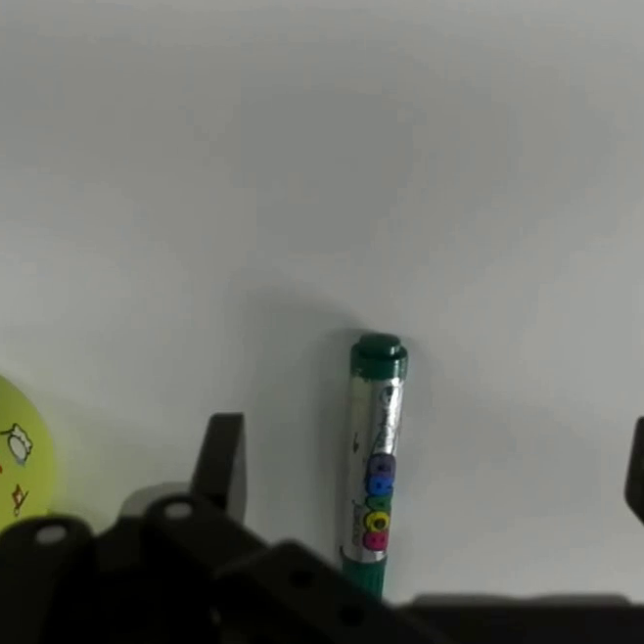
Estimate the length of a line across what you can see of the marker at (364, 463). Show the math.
True span ≈ 1.8 cm
Opposite edges: (346, 462), (396, 466)
Span in pixels = √((396 - 346)² + (466 - 462)²) = 50 px
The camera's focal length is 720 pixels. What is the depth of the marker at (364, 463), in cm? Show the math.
Distance from the camera = focal length · true span / span in pixels = 720 · 1.8 / 50 = 25.9 cm
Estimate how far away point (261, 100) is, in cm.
22.7
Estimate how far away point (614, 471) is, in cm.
28.1
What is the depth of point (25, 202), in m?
0.235
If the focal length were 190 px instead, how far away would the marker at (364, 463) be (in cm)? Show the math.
Distance from the camera = focal length · true span / span in pixels = 190 · 1.8 / 50 = 6.8 cm
